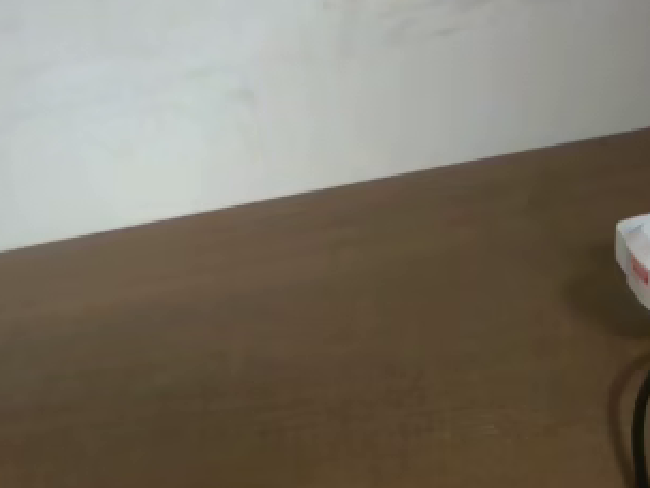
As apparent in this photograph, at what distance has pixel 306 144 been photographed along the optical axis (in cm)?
61.0

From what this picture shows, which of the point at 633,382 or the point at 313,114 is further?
the point at 313,114

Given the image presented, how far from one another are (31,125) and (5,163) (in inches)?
1.85

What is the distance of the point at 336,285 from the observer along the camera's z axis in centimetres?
48.2

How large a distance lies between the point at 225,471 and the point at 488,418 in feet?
0.434

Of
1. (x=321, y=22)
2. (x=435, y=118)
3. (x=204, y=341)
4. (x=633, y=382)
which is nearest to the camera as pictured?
(x=633, y=382)

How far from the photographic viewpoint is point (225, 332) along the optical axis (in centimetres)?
45.5

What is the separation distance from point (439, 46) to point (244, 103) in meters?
0.165

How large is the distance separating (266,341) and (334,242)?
0.412 feet

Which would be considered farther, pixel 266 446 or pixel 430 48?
pixel 430 48

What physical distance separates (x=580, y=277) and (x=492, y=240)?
0.074m

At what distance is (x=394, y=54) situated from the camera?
0.579m

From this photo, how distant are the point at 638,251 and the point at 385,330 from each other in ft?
0.468

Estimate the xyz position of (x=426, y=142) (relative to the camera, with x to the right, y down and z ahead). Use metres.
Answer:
(0.085, -0.087, 0.614)

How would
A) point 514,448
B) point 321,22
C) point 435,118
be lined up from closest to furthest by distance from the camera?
point 514,448, point 321,22, point 435,118

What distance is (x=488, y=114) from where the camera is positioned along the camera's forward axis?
1.982 feet

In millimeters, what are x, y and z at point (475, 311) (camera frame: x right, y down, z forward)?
(89, 41, 425)

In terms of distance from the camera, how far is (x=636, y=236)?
1.204 ft

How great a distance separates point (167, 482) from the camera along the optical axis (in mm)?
342

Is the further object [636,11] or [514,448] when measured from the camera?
[636,11]

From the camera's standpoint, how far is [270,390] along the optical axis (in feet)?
1.291

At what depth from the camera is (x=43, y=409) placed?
414 millimetres

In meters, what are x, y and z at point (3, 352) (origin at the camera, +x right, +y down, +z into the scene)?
(-0.236, 0.079, 0.484)
